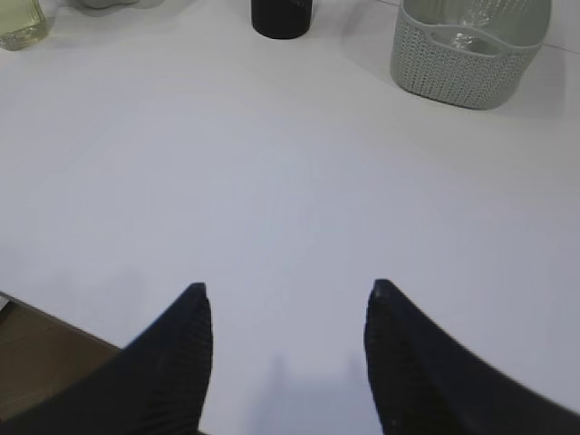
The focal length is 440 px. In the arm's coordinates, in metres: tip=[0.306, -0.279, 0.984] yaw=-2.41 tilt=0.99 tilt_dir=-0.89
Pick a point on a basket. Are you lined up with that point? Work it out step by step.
Basket: pixel (466, 55)
Going straight down, the gripper lands at: (258, 409)
Offset right in the picture ≈ 0.202 m
Offset up in the picture ≈ 0.318 m
Picture right, in the arm's axes = (cos(yaw), sin(yaw)) = (cos(-2.41), sin(-2.41)) = (-0.744, -0.668)
Picture up, in the arm's axes = (-sin(yaw), cos(yaw)) = (0.668, -0.744)
Move = offset right × picture right + offset up × picture up = 0.202 × (-0.744, -0.668) + 0.318 × (0.668, -0.744) = (0.062, -0.372) m
New position = tip + move = (0.306, -0.279) + (0.062, -0.372) = (0.368, -0.651) m
Length of the move = √(0.062² + (-0.372)²) = 0.377 m
Lined up (within 0.02 m)? 0.377 ≥ 0.02, so no
